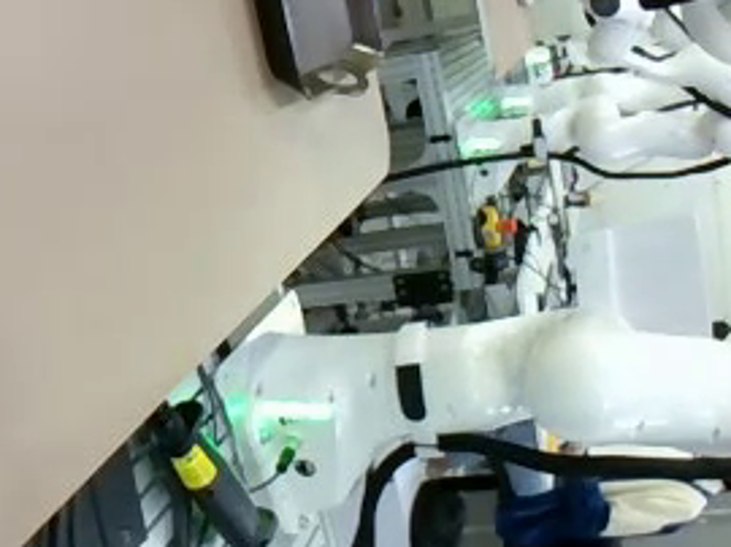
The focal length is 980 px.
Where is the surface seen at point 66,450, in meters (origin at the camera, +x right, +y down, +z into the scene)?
(-0.155, 0.092, 0.488)

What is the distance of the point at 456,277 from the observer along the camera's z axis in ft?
9.93

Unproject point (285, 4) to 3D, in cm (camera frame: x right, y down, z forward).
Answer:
(-6.3, -22.2, 78.6)

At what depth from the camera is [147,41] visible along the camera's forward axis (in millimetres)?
617

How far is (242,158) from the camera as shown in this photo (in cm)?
75.4

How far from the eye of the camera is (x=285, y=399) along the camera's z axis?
3.450 feet

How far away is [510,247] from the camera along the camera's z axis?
2.90 meters

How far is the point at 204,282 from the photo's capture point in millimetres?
672

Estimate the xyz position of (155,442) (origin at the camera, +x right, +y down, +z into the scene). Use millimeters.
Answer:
(-189, 153, 866)

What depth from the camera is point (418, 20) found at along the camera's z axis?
3.04 metres

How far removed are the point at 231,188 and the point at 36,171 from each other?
0.25 m

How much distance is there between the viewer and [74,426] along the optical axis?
0.50 m

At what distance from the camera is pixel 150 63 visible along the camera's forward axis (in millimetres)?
620

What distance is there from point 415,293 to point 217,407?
218.3 cm
